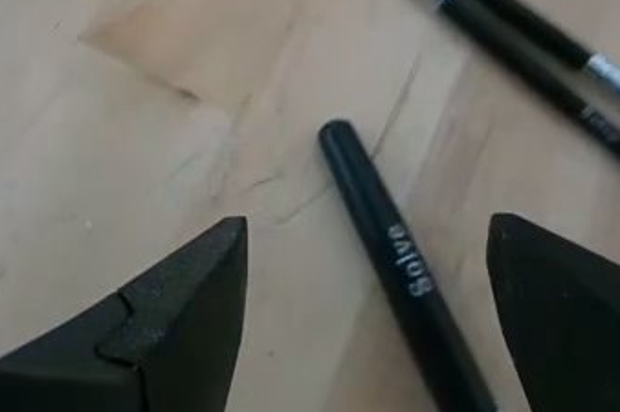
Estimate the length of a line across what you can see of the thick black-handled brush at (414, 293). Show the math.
Physical size ≈ 1.1 cm
Opposite edges: (391, 306), (435, 283)
Size in pixels = sqrt((435 - 391)^2 + (306 - 283)^2) = 50 px
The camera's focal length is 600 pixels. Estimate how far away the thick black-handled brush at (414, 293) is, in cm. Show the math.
Depth = focal length * physical size / size in pixels = 600 * 1.1 / 50 = 13.2 cm
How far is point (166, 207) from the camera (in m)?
0.138
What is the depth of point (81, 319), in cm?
6.8
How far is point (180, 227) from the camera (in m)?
0.137
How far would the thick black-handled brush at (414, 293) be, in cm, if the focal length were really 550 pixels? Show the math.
Depth = focal length * physical size / size in pixels = 550 * 1.1 / 50 = 12.1 cm
